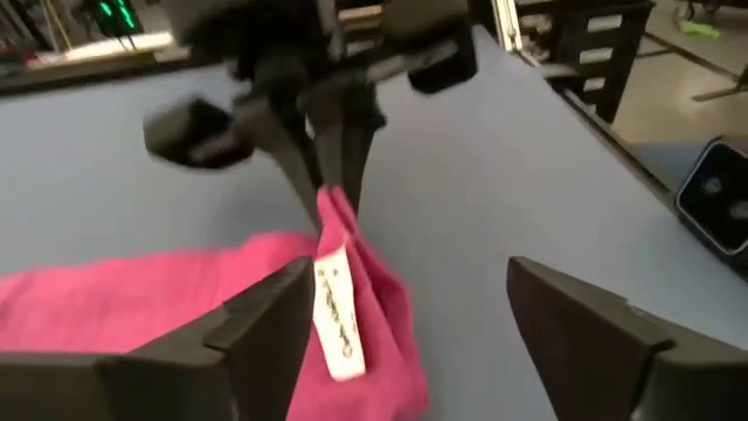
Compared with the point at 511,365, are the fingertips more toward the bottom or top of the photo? Top
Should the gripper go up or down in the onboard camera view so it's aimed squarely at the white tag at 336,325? Down
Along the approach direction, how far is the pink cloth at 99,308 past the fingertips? Around 0.087 metres
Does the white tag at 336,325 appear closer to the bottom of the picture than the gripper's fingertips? Yes
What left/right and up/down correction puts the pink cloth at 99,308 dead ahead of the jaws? 0.170 metres to the left, 0.069 metres down
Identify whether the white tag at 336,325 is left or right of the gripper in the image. Left
